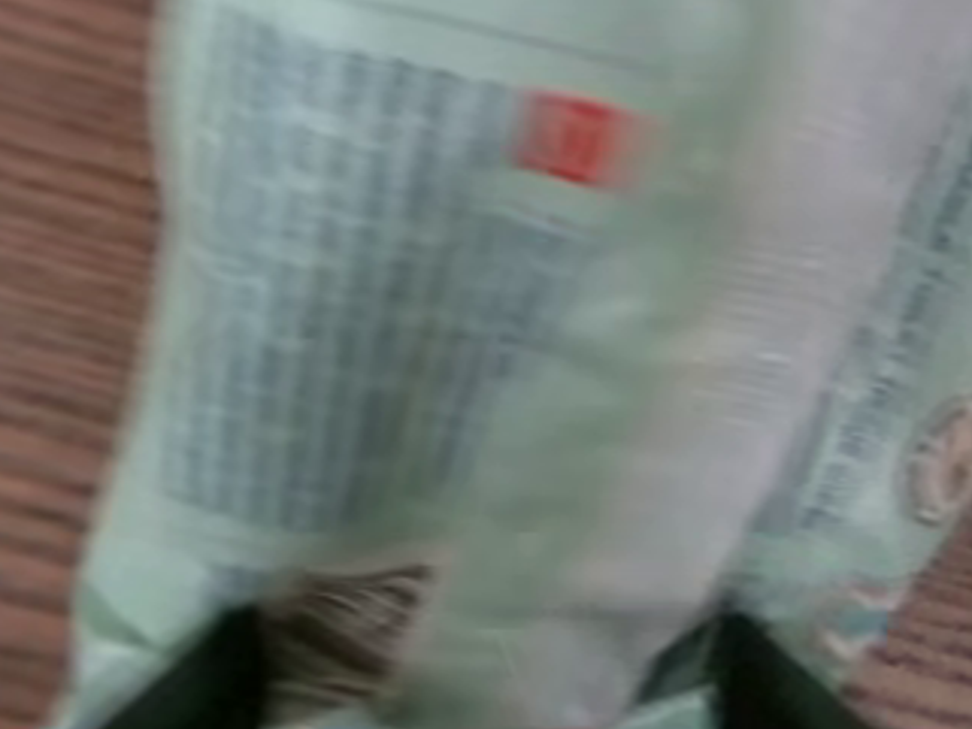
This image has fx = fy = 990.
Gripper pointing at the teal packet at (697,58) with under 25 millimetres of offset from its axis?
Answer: Nope
